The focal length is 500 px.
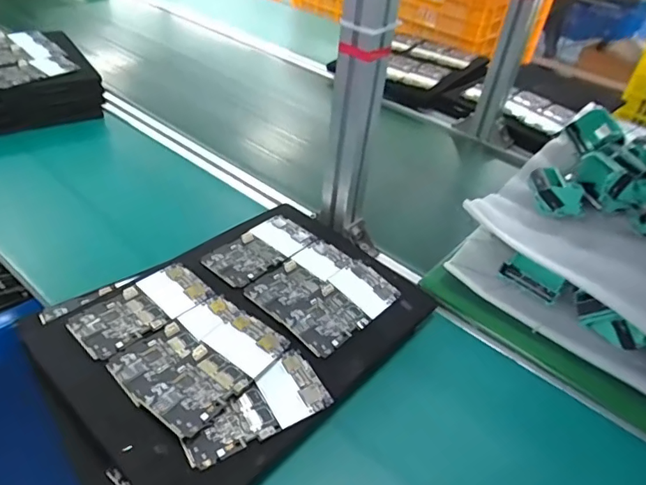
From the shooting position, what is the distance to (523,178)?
28.33 inches

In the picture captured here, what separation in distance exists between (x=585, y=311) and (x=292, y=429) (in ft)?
1.17

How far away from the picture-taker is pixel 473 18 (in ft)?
6.20

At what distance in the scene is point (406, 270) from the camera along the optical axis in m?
0.67

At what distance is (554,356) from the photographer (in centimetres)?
55.4

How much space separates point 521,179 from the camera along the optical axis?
2.354 feet

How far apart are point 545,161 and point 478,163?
0.24 meters

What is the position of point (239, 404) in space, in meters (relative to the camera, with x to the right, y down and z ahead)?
(-0.073, 0.142, 0.442)

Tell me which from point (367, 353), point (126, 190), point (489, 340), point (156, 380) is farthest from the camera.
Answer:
point (126, 190)

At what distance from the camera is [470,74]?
3.902 ft

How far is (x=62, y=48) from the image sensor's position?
0.92m

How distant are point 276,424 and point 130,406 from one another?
0.13 meters

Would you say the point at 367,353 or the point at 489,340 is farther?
the point at 489,340

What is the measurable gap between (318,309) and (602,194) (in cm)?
38.3

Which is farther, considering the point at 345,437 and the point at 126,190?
the point at 126,190

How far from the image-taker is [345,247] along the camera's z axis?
61.8cm

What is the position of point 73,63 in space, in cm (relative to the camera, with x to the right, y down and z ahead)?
(-43.0, -30.8, 86.5)

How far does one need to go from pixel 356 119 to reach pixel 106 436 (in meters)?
0.39

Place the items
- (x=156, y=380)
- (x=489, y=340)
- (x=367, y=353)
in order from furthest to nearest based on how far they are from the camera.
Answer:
1. (x=489, y=340)
2. (x=367, y=353)
3. (x=156, y=380)

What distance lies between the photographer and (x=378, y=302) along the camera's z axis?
1.849 ft

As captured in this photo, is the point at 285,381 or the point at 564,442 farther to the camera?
the point at 564,442

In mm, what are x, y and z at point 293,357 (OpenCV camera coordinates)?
(-29, 111, 485)

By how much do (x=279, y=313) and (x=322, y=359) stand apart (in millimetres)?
68
